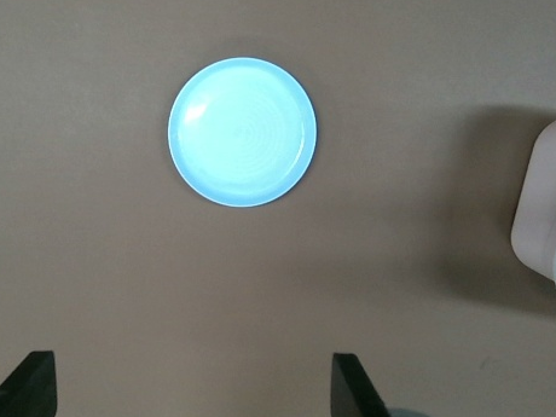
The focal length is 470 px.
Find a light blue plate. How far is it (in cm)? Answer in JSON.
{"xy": [241, 127], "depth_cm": 59.8}
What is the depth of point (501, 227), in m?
0.606
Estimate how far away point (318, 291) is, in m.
0.628
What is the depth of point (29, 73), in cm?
60.9
